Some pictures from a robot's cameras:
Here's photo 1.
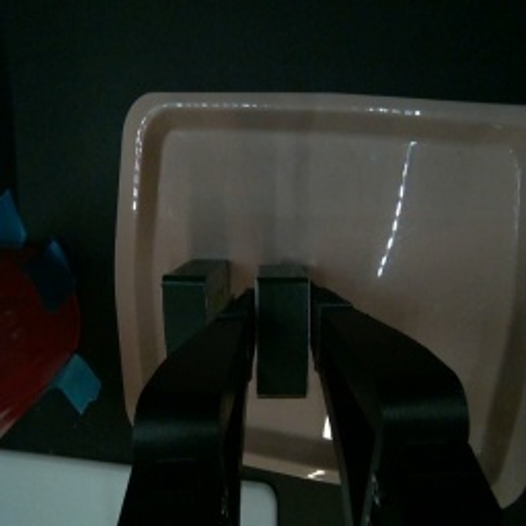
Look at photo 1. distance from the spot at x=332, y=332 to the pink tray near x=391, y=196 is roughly 8.0cm
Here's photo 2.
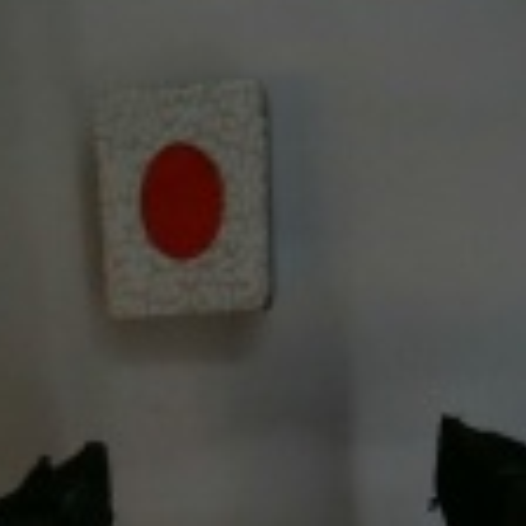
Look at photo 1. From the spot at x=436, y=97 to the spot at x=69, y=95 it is 19.3cm.
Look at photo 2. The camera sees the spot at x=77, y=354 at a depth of 18.0cm.
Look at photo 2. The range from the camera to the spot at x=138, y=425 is 18.1cm.
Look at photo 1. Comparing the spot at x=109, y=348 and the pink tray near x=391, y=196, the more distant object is the spot at x=109, y=348.
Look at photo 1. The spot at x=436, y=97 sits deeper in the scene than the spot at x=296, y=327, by 2.5cm.
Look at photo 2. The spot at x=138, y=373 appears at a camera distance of 18.0cm.
